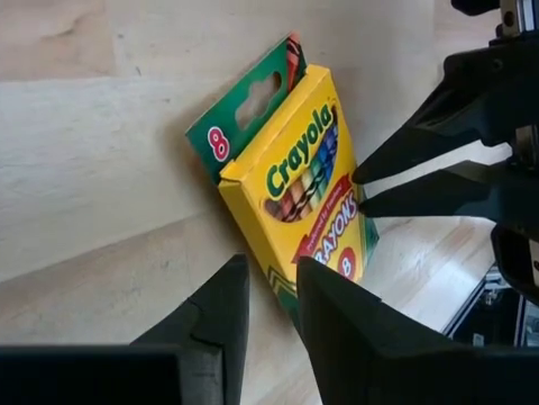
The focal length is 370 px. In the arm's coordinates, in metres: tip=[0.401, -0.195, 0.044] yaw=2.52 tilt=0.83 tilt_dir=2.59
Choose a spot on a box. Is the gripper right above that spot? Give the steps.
Box: pixel (299, 185)
Going straight down, the gripper lands at: (211, 245)
Error right in the image: about 0.033 m
Error up in the image: about 0.017 m
Image right, in the arm's axes = (cos(yaw), sin(yaw)) = (cos(2.52), sin(2.52)) = (-0.813, 0.582)
Image up, in the arm's axes = (-sin(yaw), cos(yaw)) = (-0.582, -0.813)
Move = error right * image right + error up * image up = 0.033 * (-0.813, 0.582) + 0.017 * (-0.582, -0.813) = (-0.037, 0.005) m
New position = tip + move = (0.401, -0.195) + (-0.037, 0.005) = (0.364, -0.190) m
Distance to move = sqrt((-0.037)^2 + 0.005^2) = 0.037 m
Lined up (within 0.02 m)? 0.037 >= 0.02, so no
